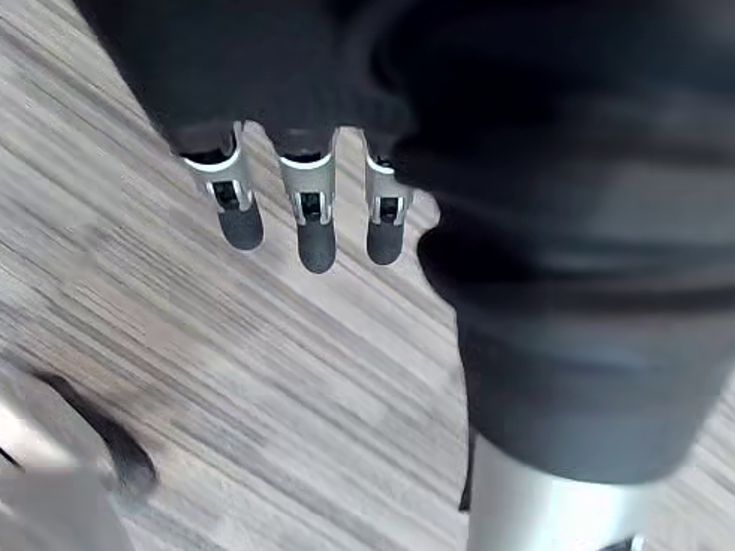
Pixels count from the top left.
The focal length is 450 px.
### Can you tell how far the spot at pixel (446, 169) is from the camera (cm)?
7.0

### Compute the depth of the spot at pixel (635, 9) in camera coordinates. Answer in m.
0.049

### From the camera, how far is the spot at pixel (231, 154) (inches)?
5.3

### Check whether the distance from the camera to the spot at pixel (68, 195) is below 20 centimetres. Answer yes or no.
No.

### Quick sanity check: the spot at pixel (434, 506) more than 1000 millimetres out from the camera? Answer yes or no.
No.

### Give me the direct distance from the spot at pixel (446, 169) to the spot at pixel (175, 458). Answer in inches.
21.5

